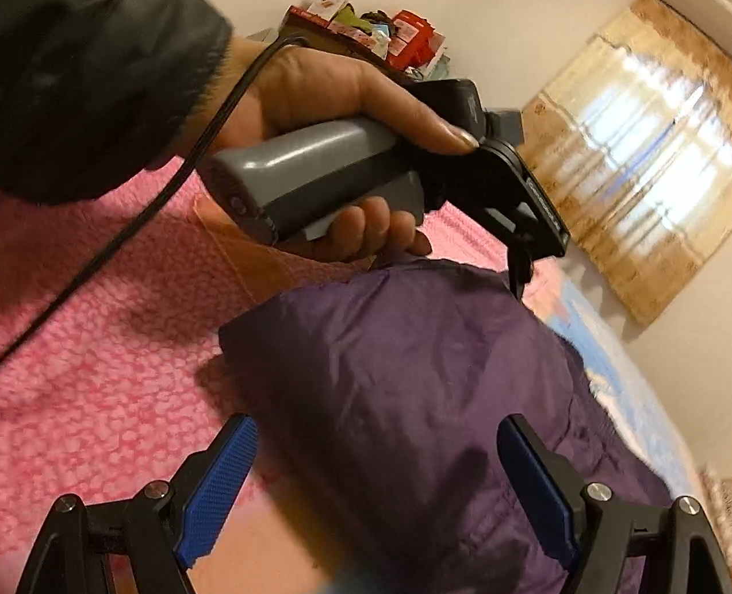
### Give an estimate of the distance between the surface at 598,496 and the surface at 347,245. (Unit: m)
~0.135 m

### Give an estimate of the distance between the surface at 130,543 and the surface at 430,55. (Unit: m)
~2.430 m

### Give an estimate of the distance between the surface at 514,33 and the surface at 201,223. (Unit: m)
~2.571 m

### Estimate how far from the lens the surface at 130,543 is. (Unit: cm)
~4.5 cm

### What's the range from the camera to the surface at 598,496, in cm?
~6.0 cm

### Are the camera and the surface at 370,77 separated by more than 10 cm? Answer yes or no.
Yes

